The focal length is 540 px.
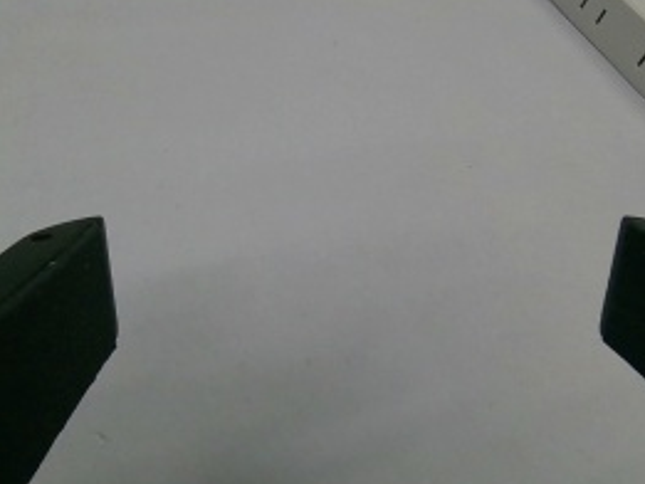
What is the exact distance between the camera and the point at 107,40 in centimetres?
20.1

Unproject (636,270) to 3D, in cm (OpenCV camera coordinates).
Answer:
(5.2, 0.5, 8.9)

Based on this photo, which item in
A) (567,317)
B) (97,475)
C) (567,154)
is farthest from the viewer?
(567,154)

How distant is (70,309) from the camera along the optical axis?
0.08 m

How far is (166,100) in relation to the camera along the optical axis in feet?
0.62

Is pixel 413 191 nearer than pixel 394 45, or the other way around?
pixel 413 191

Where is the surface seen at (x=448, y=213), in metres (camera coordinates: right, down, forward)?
(0.042, -0.010, 0.180)

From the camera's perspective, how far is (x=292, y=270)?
158 mm

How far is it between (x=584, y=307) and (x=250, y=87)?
13.8 centimetres

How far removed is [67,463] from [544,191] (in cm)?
17.0

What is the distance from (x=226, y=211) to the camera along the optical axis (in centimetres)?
16.6

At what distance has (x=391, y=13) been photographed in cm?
24.3

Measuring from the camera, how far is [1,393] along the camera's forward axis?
65 millimetres

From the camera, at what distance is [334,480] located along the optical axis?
12.7 centimetres

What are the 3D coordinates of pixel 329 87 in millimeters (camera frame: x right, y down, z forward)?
(3, -60, 207)

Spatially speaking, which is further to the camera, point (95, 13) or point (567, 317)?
point (95, 13)

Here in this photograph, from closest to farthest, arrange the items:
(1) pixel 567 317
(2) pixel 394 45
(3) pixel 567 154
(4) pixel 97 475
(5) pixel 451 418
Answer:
1. (4) pixel 97 475
2. (5) pixel 451 418
3. (1) pixel 567 317
4. (3) pixel 567 154
5. (2) pixel 394 45

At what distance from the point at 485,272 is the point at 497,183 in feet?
0.13

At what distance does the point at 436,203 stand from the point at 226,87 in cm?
8.7

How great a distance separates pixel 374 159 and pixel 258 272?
6.3cm

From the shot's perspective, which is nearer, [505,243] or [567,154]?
[505,243]

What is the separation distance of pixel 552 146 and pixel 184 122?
14.0 cm

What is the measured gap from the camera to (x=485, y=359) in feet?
0.50
